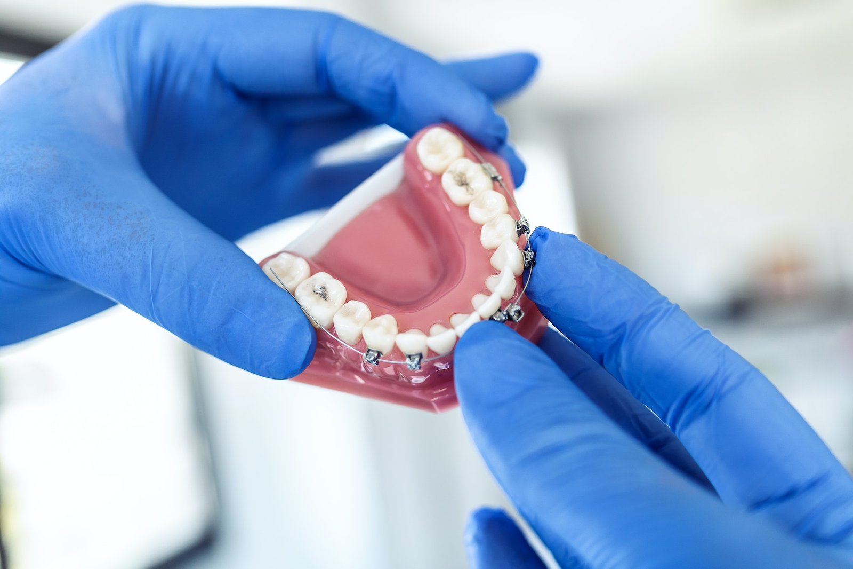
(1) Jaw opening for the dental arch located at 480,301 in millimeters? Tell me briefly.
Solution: Approximately 45 mm.
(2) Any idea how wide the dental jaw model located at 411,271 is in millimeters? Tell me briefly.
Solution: Maybe 60 mm.
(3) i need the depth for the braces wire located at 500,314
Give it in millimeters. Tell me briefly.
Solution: 159 mm, roughly.
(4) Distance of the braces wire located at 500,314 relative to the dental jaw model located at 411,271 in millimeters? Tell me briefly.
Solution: Estimated: 26 mm.
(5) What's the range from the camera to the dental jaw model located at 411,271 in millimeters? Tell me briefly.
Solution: Close to 175 mm.
